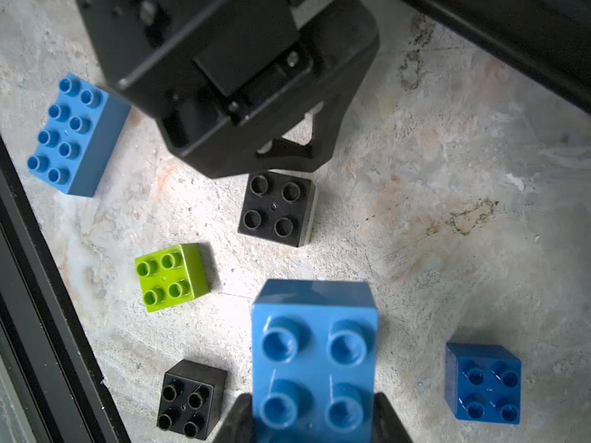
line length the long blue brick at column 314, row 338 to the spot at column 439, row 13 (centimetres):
18
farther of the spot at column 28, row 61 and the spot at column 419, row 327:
spot at column 28, row 61
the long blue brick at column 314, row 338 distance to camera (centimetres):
7
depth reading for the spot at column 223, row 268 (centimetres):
19
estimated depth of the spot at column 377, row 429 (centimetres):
7
